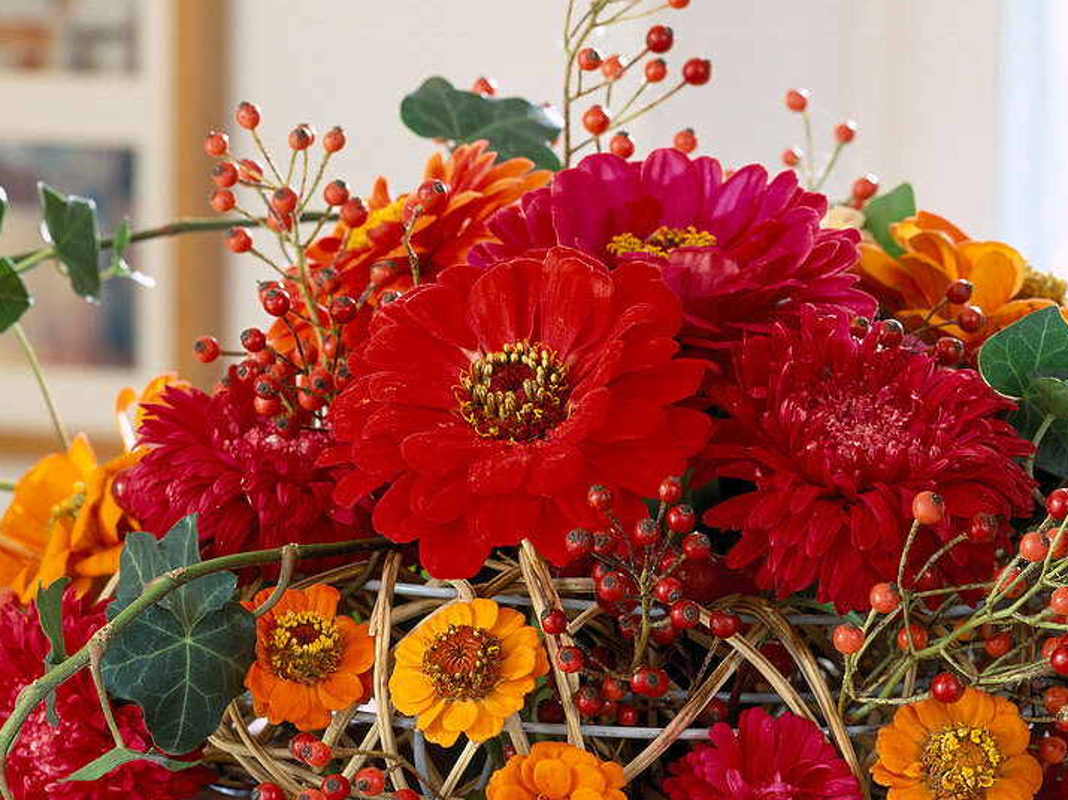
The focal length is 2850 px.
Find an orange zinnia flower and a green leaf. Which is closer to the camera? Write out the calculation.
Orange zinnia flower: at (45, 536), depth ≈ 88.4 cm
Green leaf: at (179, 641), depth ≈ 77.7 cm
Depths: 77.7 < 88.4
Closer to the camera: green leaf
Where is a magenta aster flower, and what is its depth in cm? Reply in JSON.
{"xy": [693, 239], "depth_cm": 79.4}
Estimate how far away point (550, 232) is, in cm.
79.1
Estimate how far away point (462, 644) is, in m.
0.76
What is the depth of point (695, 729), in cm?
78.5
